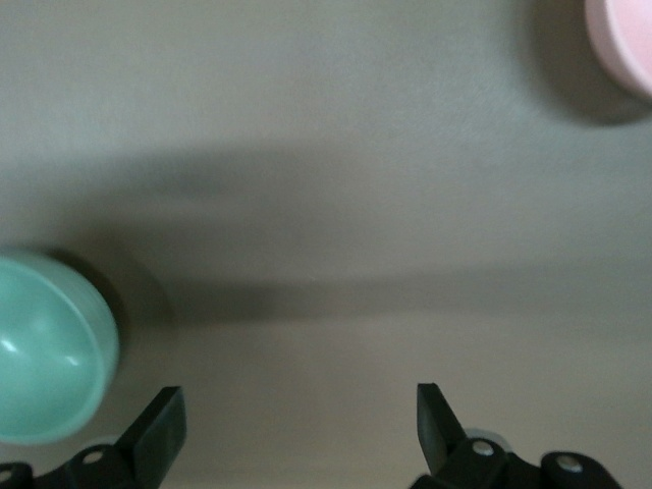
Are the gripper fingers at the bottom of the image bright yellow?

No, the gripper fingers are black.

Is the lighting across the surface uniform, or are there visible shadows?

The lighting is uneven, with soft shadows visible across the surface.

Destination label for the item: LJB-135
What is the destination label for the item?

LJB-135

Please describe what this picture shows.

The picture shows a plain, pale surface with a glossy turquoise bowl at the left, part of a pink rounded object at the upper right, and two black gripper fingers along the bottom edge.

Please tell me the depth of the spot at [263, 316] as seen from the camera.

11.5 inches

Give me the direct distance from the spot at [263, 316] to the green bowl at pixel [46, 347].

6.3 inches

